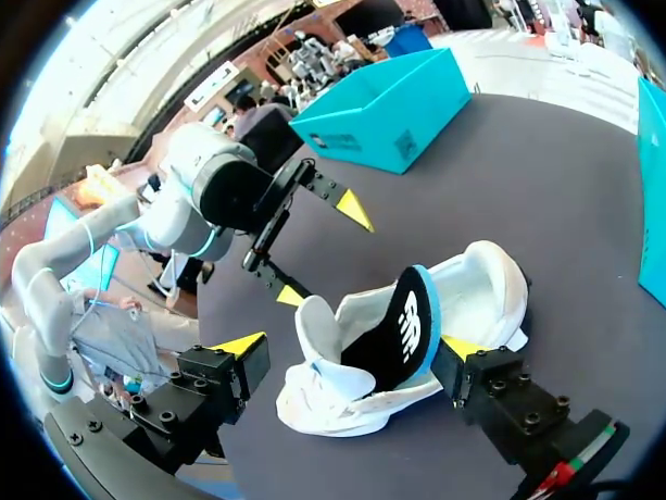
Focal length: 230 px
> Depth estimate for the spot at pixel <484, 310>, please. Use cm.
12.3cm from the camera.
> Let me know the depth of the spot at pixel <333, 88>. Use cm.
Maybe 57.0cm.
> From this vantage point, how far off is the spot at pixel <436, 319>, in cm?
The depth is 9.3cm.
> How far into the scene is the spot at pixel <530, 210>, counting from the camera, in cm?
It's roughly 20.0cm from the lens.
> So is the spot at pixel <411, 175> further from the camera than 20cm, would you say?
Yes.
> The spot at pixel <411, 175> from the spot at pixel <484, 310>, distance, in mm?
I'd say 297mm.
